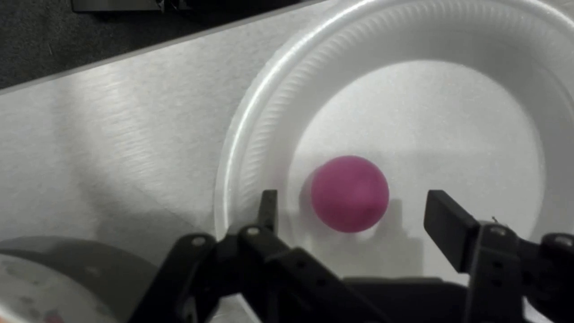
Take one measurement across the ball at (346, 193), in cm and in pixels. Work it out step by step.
Real span ≈ 4.2 cm
Opposite edges: (330, 227), (363, 158)
Span in the image = √((363 − 330)² + (227 − 158)²) = 76 px
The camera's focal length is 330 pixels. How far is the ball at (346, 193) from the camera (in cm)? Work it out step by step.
Depth = focal length × real span ÷ span in the image = 330 × 4.2 ÷ 76 = 18.2 cm
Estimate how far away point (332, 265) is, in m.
0.205
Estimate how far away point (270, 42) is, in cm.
18.0
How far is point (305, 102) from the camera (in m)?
0.176
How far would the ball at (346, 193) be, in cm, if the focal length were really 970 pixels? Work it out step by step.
Depth = focal length × real span ÷ span in the image = 970 × 4.2 ÷ 76 = 53.6 cm
